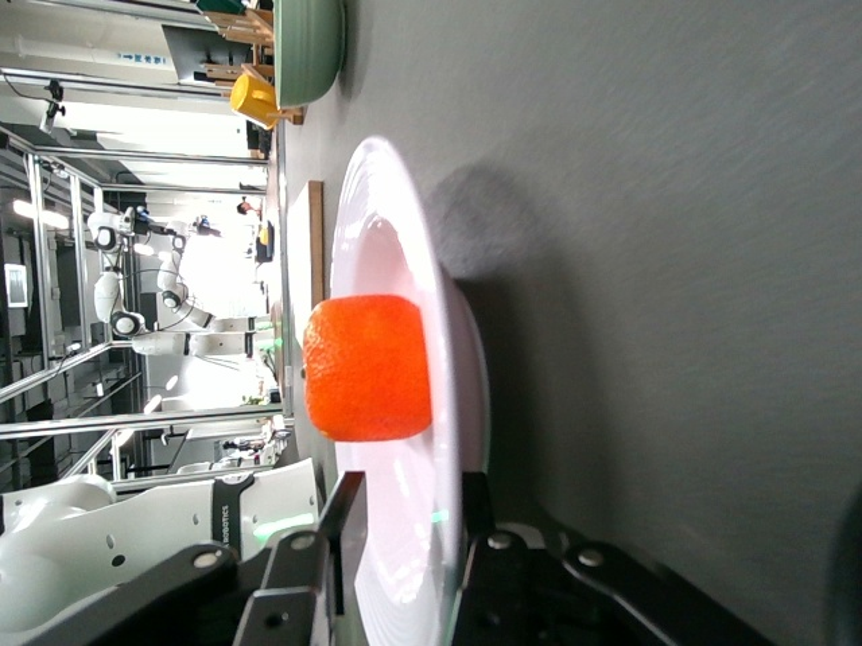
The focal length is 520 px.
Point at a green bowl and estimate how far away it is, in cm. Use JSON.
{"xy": [310, 26], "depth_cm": 42.7}
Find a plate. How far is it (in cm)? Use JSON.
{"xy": [381, 248], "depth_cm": 24.6}
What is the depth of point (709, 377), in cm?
9.5
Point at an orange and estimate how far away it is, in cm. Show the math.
Position in the image: (364, 343)
Opposite edges: (359, 297), (371, 440)
Apparent size = √((371 − 359)² + (440 − 297)²) = 144 px
Actual size ≈ 5.2 cm
Depth = focal length × actual size ÷ apparent size = 520 × 5.2 ÷ 144 = 18.8 cm
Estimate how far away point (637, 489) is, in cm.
11.4
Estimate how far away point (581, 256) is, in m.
0.13
